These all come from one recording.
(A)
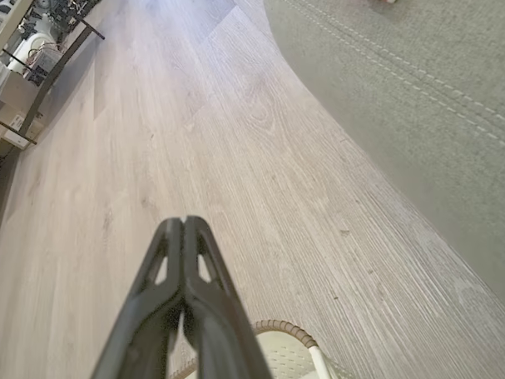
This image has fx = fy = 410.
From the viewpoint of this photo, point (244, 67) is 104.7 centimetres away.
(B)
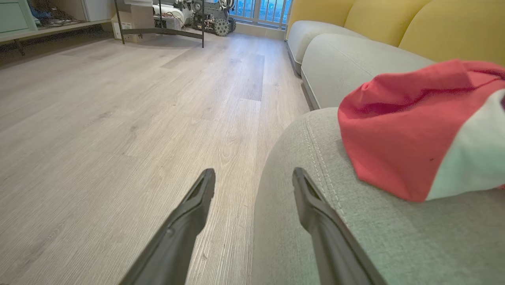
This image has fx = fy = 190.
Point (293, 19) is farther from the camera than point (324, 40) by 129.7 centimetres.
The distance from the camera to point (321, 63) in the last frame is 97.8 centimetres.
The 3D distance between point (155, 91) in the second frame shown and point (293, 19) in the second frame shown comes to 208.2 centimetres.
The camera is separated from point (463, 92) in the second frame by 12.4 centimetres.
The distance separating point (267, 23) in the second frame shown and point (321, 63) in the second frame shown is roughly 279.0 centimetres.
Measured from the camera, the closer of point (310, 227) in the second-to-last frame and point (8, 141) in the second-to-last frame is point (310, 227) in the second-to-last frame.
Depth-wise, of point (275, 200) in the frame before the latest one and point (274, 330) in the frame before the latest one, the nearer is point (274, 330) in the frame before the latest one.
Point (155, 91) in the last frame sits 106.4 centimetres from the camera.
